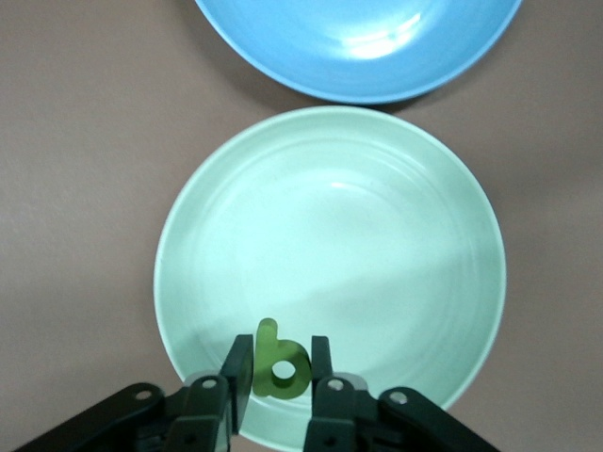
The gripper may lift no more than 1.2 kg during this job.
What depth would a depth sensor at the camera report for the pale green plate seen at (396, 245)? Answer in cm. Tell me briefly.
The pale green plate seen at (396, 245) sits about 22.0 centimeters away.

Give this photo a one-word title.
Grasp

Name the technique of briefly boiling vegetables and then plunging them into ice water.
Blanching

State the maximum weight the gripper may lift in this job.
The gripper may lift at most 1.2 kg.

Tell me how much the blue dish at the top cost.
Can't tell from the photo

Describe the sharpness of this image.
Slightly soft and blurry

